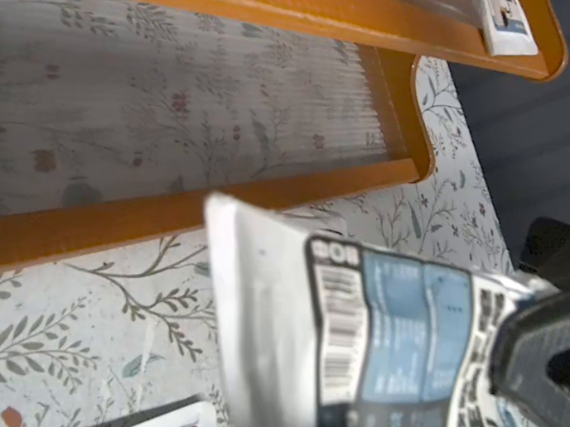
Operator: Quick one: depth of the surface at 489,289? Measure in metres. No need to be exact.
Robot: The depth of the surface at 489,289 is 0.14 metres.
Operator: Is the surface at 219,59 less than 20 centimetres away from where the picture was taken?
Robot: No
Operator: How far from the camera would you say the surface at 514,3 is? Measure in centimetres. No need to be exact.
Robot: The z-distance from the camera to the surface at 514,3 is 37 centimetres.
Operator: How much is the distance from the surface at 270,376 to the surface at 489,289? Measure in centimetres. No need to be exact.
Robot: The vector from the surface at 270,376 to the surface at 489,289 has a length of 8 centimetres.
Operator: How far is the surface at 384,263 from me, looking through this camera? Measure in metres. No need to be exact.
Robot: The depth of the surface at 384,263 is 0.10 metres.
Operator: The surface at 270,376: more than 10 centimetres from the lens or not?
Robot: No
